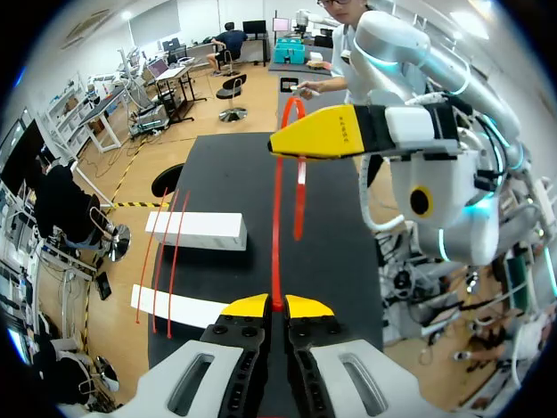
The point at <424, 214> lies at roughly 13 centimetres from the camera.
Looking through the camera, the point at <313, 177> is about 66 centimetres away.
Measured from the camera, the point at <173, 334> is 38 centimetres away.
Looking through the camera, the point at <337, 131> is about 9 centimetres away.
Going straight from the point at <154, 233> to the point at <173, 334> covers 29 centimetres.
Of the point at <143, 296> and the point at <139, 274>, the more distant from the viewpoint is the point at <139, 274>.
